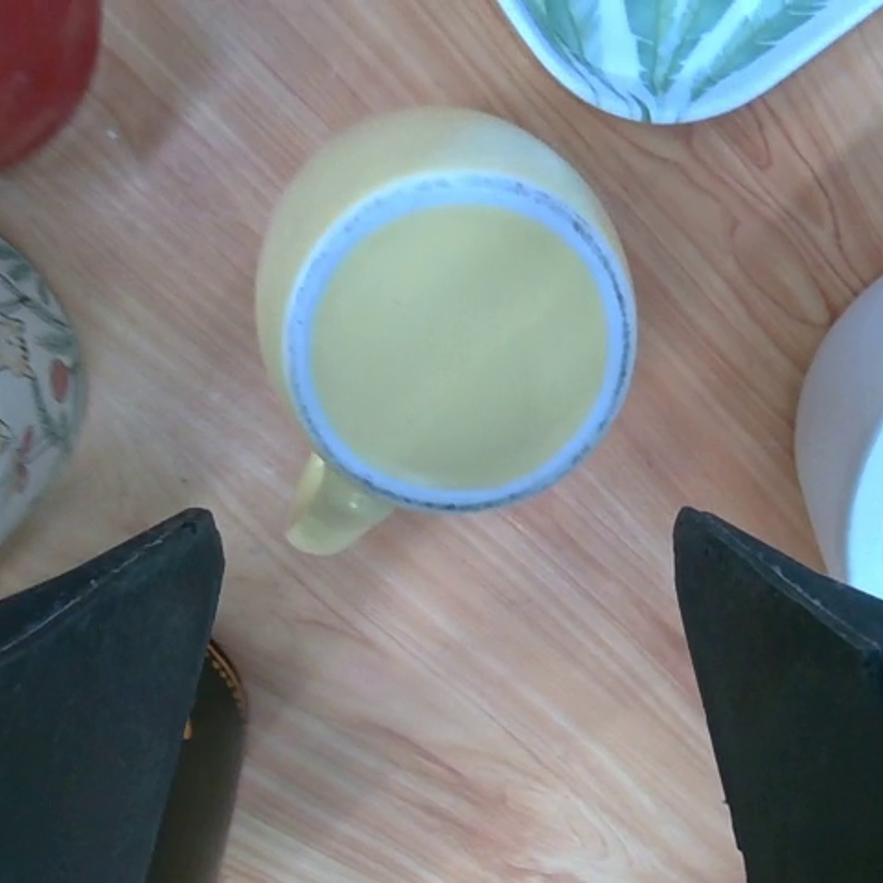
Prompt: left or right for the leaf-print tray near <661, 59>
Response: right

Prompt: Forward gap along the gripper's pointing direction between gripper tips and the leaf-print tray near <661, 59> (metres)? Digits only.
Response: 0.125

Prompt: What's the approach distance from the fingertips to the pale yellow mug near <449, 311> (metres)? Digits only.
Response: 0.012

